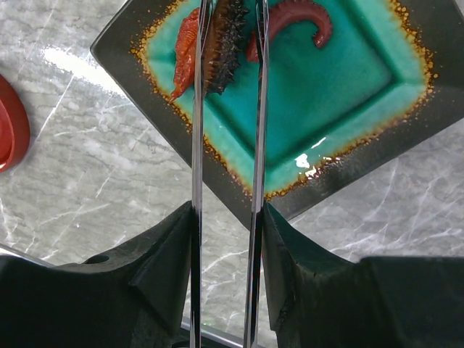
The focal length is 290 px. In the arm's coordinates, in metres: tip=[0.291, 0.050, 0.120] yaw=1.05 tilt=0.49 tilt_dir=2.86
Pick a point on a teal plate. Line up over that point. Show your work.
Teal plate: pixel (348, 87)
Spot straight below the gripper: (247, 149)
Offset right in the picture ≈ 0.074 m
Offset up in the picture ≈ 0.052 m
Picture right, in the arm's axes = (cos(yaw), sin(yaw)) = (cos(1.05), sin(1.05)) = (0.498, 0.867)
Picture up, in the arm's axes = (-sin(yaw), cos(yaw)) = (-0.867, 0.498)
Move = offset right × picture right + offset up × picture up = 0.074 × (0.498, 0.867) + 0.052 × (-0.867, 0.498) = (-0.008, 0.090) m
New position = tip + move = (0.291, 0.050) + (-0.008, 0.090) = (0.283, 0.140) m
Distance to move = √((-0.008)² + 0.090²) = 0.090 m
Already lined up (within 0.02 m)? 0.090 ≥ 0.02, so no
